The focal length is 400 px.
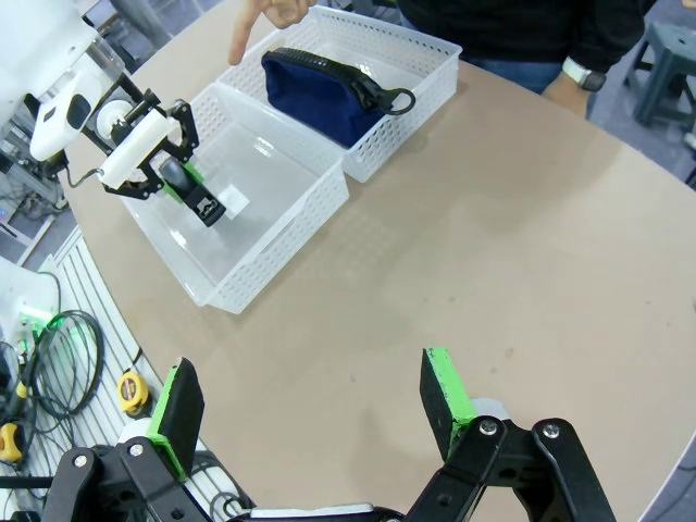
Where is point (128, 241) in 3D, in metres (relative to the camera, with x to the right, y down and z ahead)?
(-0.335, -0.049, 0.564)

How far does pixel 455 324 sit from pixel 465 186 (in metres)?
0.161

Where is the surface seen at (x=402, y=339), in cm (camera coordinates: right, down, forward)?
(6.2, 6.7, 39.2)

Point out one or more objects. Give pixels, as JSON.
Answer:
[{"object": "navy pouch", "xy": [327, 91]}]

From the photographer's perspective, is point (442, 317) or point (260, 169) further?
point (260, 169)

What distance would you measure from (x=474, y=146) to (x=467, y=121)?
4.2 centimetres

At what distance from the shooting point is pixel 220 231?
1.656ft

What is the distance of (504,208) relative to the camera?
40.9 centimetres

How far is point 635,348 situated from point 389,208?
311 millimetres

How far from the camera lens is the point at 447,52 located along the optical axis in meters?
0.435

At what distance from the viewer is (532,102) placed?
0.443 m

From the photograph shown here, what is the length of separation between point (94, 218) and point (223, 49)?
1.329 feet

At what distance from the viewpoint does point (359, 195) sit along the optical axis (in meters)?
0.468

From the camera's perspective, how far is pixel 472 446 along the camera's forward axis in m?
0.086

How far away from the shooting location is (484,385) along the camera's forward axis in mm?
354

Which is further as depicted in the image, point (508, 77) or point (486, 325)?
point (508, 77)

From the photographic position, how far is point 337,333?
41.5 centimetres

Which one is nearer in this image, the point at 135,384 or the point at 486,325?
the point at 486,325
